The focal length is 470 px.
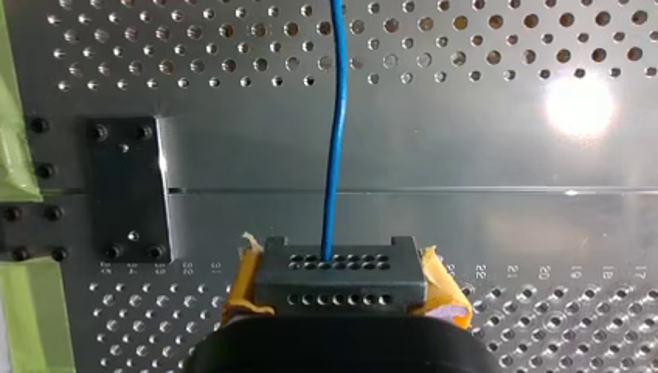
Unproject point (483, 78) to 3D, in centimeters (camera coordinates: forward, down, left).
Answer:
(28.1, -7.3, -9.1)

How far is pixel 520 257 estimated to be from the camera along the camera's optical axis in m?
0.305

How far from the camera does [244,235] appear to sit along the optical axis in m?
0.312

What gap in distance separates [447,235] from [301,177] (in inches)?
4.04

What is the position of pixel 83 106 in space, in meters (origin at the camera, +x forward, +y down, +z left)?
(0.306, -0.061, 0.161)

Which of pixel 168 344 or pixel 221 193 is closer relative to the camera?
pixel 221 193

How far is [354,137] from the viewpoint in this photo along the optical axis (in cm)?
29.6

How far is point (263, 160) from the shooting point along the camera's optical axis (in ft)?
0.999

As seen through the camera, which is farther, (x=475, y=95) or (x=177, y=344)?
(x=177, y=344)

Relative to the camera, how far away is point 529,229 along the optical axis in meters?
0.300

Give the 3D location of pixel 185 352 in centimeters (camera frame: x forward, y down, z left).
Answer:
(34.3, 11.1, 10.6)

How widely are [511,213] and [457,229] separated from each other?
0.035m

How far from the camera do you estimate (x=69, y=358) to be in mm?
353

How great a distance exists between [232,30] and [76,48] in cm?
10.1

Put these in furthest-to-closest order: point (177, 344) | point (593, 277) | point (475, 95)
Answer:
point (177, 344) > point (593, 277) > point (475, 95)

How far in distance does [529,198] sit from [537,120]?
0.048 m

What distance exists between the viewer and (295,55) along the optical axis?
0.287m

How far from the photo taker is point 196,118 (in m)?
0.302

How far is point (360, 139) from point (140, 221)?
15.9 centimetres

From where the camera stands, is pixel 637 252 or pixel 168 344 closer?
pixel 637 252

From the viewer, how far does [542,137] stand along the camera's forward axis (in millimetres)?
286

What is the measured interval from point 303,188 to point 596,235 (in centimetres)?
18.9

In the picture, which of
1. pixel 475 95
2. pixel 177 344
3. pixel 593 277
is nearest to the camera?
pixel 475 95
